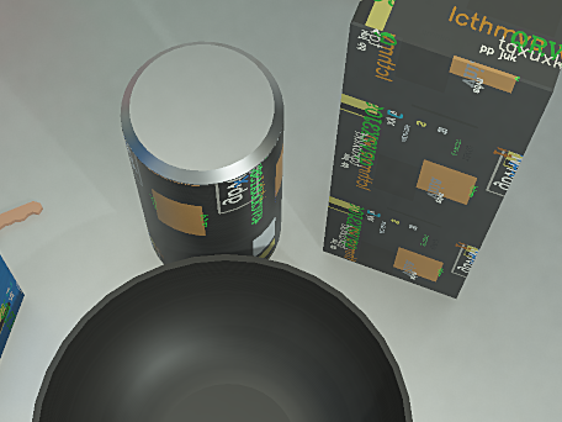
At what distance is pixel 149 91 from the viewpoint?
1.459 ft

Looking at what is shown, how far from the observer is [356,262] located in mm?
544

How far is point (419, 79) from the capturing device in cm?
37.9

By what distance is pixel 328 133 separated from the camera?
22.69 inches

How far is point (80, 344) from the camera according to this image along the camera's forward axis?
48.7 cm

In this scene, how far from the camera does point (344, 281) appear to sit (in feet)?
1.779

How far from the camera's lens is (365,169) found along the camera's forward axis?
45.3 cm
